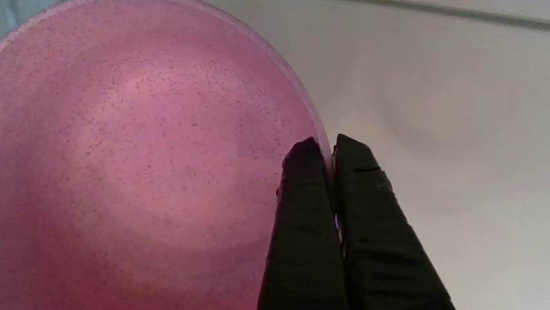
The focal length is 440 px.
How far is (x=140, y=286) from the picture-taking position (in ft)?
0.53

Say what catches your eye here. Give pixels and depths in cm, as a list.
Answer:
- bowl (117,194): 17.1 cm

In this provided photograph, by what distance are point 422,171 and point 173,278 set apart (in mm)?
129

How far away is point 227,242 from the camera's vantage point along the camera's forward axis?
0.17m

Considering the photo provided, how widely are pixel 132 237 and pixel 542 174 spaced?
171 millimetres

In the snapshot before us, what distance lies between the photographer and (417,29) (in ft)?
0.65

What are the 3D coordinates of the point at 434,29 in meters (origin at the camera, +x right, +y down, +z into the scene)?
(0.070, -0.055, 0.194)

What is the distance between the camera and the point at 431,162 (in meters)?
0.21

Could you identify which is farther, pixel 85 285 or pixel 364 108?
pixel 364 108

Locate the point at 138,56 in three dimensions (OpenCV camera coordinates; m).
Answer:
(-0.047, -0.034, 0.157)

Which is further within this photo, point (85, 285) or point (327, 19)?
point (327, 19)

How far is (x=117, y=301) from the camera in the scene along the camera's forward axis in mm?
155

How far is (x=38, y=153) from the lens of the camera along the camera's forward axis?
0.520 feet

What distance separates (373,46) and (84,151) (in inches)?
5.39

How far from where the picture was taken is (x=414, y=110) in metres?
0.21

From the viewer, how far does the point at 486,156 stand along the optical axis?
0.20m
